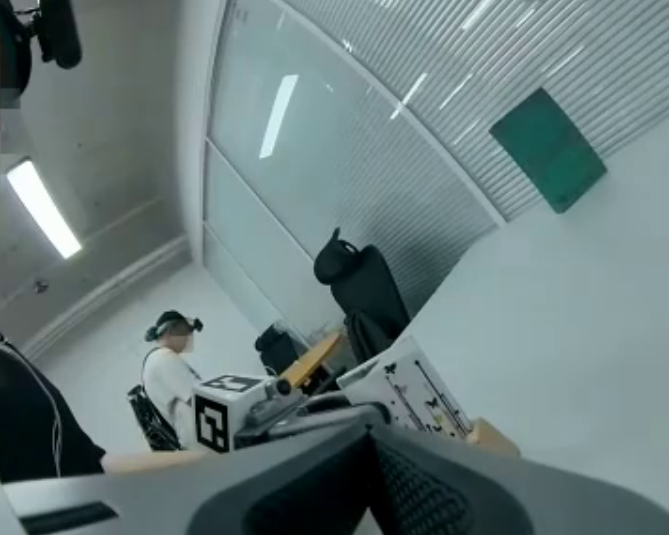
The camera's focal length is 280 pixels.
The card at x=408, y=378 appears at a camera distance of 0.200 meters.
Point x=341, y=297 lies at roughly 1.400 meters from the camera.
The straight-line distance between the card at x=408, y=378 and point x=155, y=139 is 3.535 meters.
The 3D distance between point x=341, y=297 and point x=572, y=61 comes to 1.280 meters.
